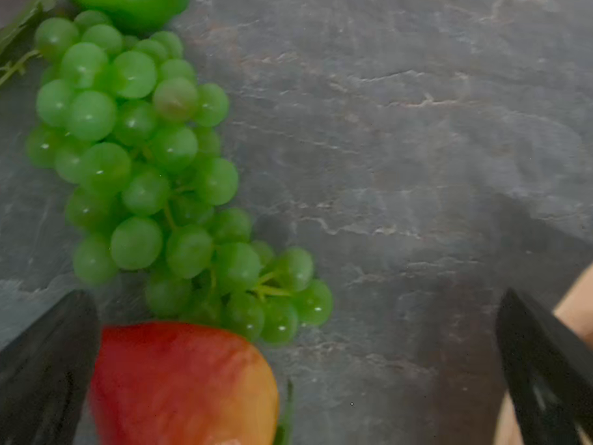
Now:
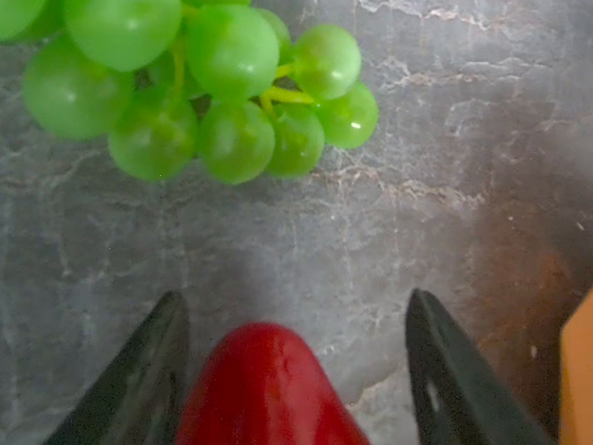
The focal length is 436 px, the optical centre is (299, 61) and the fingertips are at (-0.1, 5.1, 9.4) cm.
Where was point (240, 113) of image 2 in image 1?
[244, 301]
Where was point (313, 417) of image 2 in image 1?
out of view
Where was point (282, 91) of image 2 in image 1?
[270, 288]
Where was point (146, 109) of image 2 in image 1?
[198, 300]
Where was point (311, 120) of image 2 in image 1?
[289, 307]
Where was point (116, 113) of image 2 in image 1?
[184, 302]
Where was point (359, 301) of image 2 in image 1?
out of view
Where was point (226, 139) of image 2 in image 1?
[237, 317]
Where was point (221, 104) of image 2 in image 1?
[234, 296]
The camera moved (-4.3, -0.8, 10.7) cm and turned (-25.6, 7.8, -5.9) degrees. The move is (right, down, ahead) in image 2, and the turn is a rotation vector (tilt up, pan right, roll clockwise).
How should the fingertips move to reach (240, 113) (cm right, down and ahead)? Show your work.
Same point in image 1: (244, 301)
Lens distortion: small
Corrected for the turn = (244, 301) rotated by (25.6, -7.8, 5.9) degrees = (179, 80)
Shift in x = 179 - 240 = -61 px
Pixels from centre = 179 - 299 = -120 px
Depth = (focal length * move right - pixels from centre * move ahead) / shift = (436 * (-4.3) - (-120) * 10.7) / (-61) = (-1874.8 - (-1284)) / (-61) = -590.8 / (-61) = 9.7 cm
Right of the camera = (x - centre x) * depth / focal length = (240 - 299) * 9.7 / 436 = -1.3 cm
Down from the camera = (y - centre y) * depth / focal length = (113 - 61) * 9.7 / 436 = 1.2 cm
From the fingertips = (right, down, depth) - fingertips = (-1.3, 1.2, 9.7) - (-0.1, 5.1, 9.4) = (-1.2, -3.9, 0.3) cm
Between the fingers? no
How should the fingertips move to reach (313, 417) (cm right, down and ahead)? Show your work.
Same point in image 1: out of view, so can't triangulate
Depth ≈ 8.7 cm
Right of the camera ≈ 0.3 cm
Down from the camera ≈ 6.6 cm
From the fingertips = (right, down, depth) - fingertips = (0.3, 6.6, 8.7) - (-0.1, 5.1, 9.4) = (0.4, 1.5, -0.7) cm
Between the fingers? maybe
